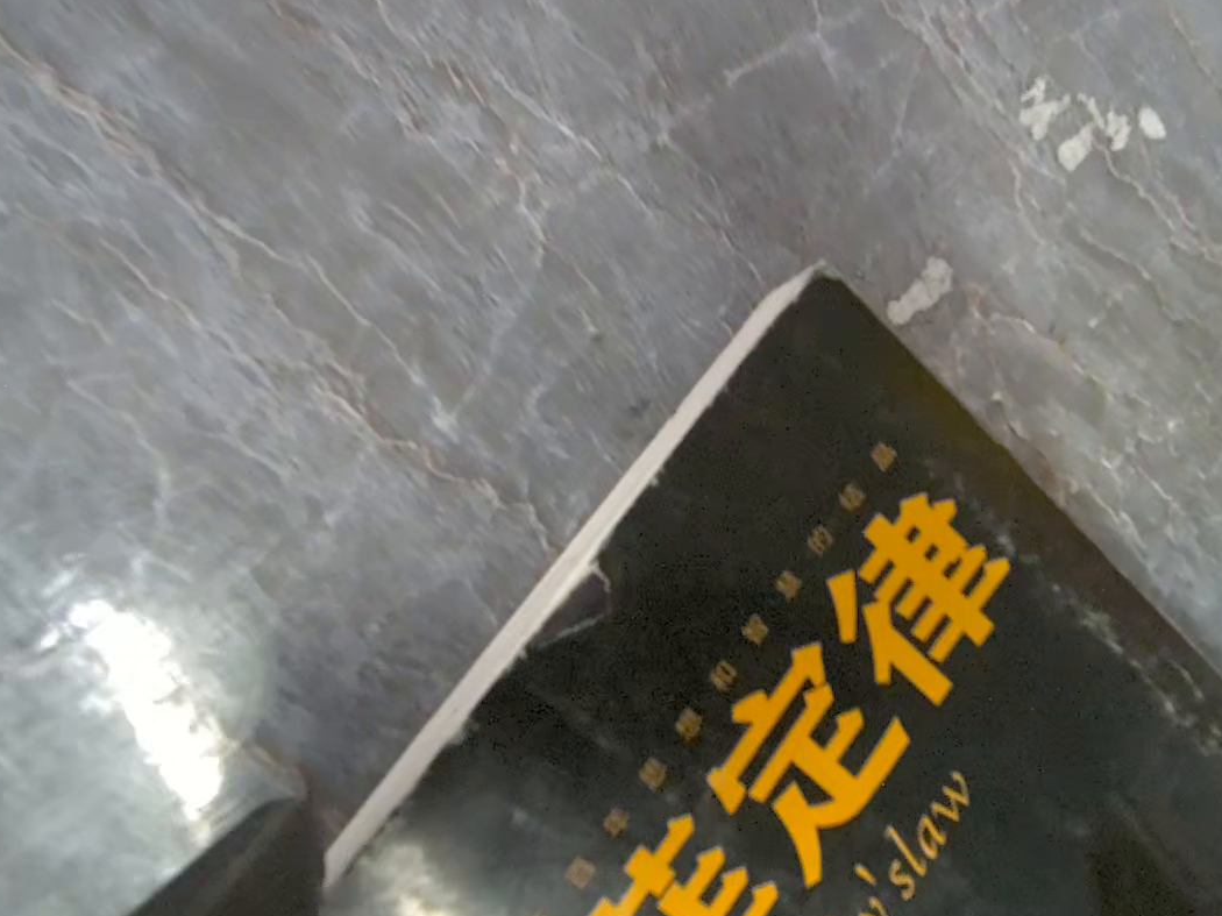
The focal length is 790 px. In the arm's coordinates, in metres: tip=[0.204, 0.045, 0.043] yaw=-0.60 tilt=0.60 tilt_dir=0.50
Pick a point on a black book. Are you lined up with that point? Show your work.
Black book: pixel (724, 865)
Spot straight below the gripper: (632, 778)
Offset right in the image ≈ 0.015 m
Offset up in the image ≈ -0.014 m
Image right, in the arm's axes = (cos(yaw), sin(yaw)) = (cos(-0.60), sin(-0.60)) = (0.825, -0.565)
Image up, in the arm's axes = (-sin(yaw), cos(yaw)) = (0.565, 0.825)
Move = offset right × image right + offset up × image up = 0.015 × (0.825, -0.565) + (-0.014) × (0.565, 0.825) = (0.004, -0.020) m
Goal = tip + move = (0.204, 0.045) + (0.004, -0.020) = (0.208, 0.025) m
Distance to move = √(0.004² + (-0.020)²) = 0.02040 m
Lined up (within 0.02 m)? 0.02040 ≥ 0.02, so no
